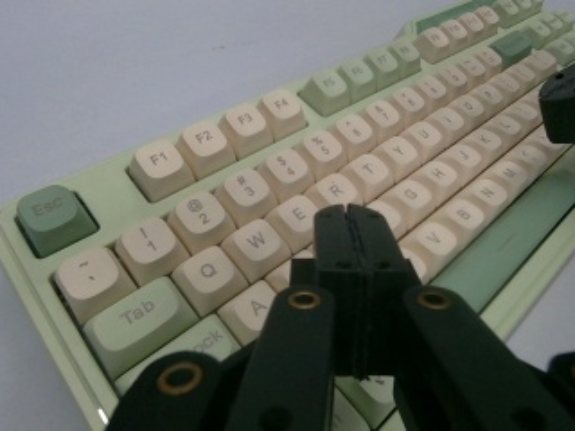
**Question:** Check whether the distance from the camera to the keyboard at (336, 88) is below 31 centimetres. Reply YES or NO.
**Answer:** YES

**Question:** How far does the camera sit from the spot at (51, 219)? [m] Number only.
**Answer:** 0.123

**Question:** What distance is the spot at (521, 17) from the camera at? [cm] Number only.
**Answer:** 25.9

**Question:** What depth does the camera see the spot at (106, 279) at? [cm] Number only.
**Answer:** 11.6

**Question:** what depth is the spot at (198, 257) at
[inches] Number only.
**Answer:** 5.0

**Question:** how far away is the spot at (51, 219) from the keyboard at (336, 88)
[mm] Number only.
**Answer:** 126

